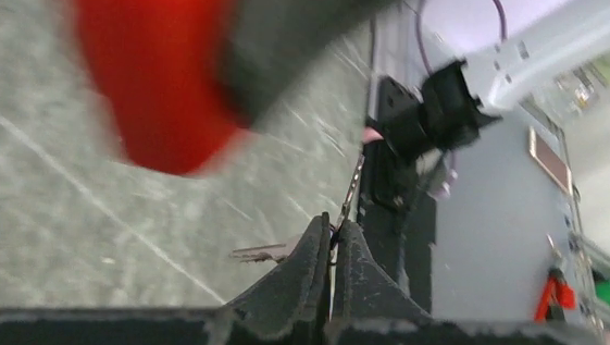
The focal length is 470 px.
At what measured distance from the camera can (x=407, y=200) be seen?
57.0 cm

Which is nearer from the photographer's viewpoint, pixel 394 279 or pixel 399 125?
pixel 394 279

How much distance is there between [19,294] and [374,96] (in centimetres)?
44.4

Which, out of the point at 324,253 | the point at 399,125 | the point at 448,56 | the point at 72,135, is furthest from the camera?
the point at 448,56

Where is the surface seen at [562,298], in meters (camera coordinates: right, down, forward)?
(0.407, 0.200, 0.697)

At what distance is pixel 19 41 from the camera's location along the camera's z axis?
380 millimetres

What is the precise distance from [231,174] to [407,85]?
0.346m

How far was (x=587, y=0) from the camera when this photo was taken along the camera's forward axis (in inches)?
15.52

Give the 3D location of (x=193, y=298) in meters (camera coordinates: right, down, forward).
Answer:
(-0.087, 0.100, 0.382)

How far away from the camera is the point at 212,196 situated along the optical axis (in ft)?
1.400

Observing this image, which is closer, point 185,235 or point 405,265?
point 185,235

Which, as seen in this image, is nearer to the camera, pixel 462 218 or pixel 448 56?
pixel 462 218

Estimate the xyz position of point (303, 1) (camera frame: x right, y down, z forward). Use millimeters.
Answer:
(0, -26, 72)

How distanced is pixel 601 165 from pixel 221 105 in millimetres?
1648

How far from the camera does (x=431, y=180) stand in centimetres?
61.5

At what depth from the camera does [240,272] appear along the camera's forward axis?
415 millimetres

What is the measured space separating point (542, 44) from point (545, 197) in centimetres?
49.1

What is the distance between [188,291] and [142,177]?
0.098 metres

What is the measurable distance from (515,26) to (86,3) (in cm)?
84.2

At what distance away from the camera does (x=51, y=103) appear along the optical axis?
1.236 ft

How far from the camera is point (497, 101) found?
46.7 cm

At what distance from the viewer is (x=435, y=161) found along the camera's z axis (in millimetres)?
642

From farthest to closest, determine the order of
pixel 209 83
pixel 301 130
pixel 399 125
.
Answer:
pixel 399 125 → pixel 301 130 → pixel 209 83
